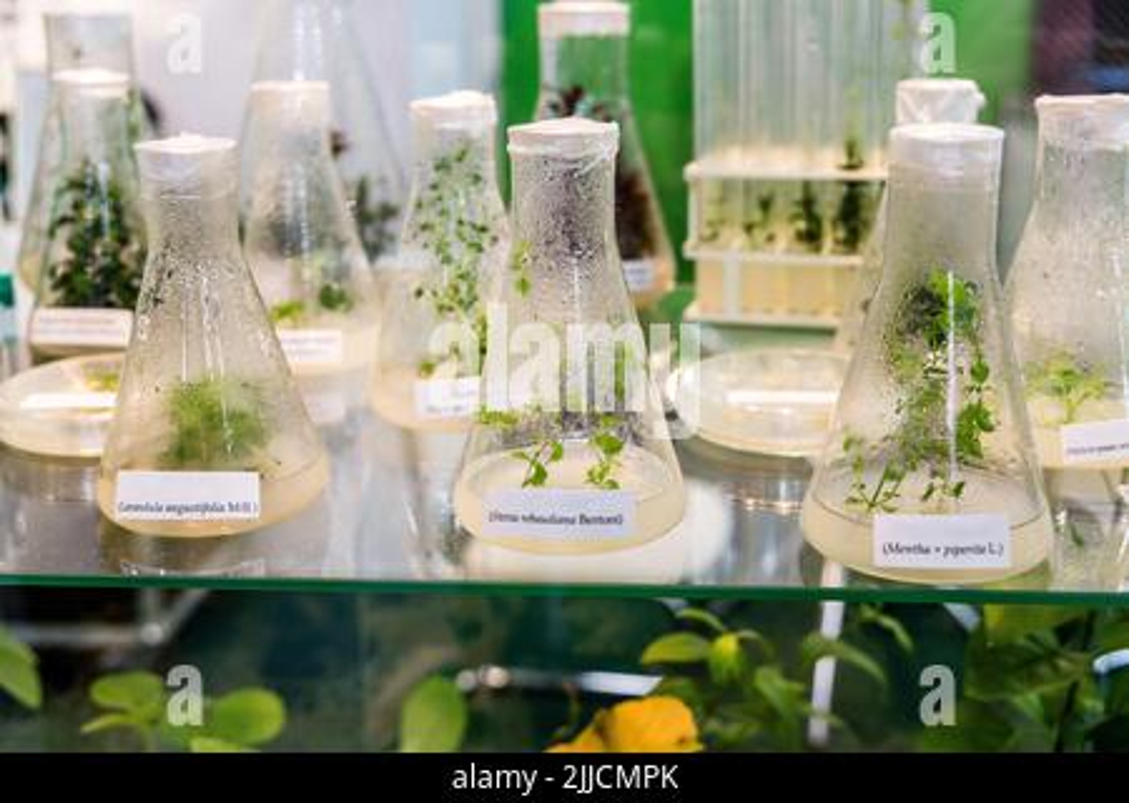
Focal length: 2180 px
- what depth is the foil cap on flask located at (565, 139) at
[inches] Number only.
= 27.8
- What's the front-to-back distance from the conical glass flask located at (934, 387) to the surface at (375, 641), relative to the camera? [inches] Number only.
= 12.7
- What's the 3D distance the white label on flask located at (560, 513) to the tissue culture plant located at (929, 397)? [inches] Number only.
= 4.9
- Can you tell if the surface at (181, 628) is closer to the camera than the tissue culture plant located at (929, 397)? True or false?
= false
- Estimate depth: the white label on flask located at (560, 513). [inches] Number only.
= 27.8
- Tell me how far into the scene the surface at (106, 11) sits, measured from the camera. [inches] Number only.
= 35.0
